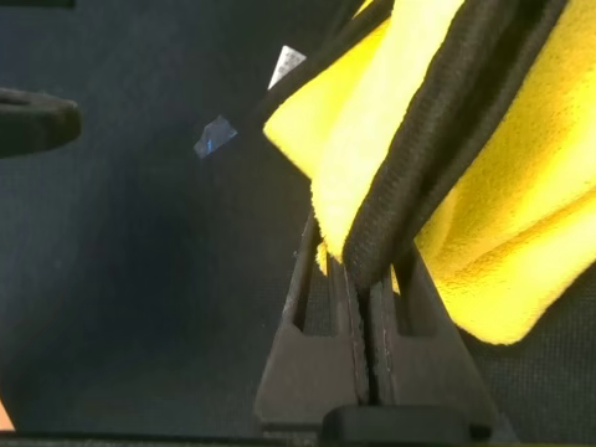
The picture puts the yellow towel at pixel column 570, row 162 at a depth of 12.7 cm.
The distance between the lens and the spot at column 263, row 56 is 22.5 cm.
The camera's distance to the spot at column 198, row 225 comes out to 22.7 cm.
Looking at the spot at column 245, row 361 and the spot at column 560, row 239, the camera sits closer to the spot at column 560, row 239.
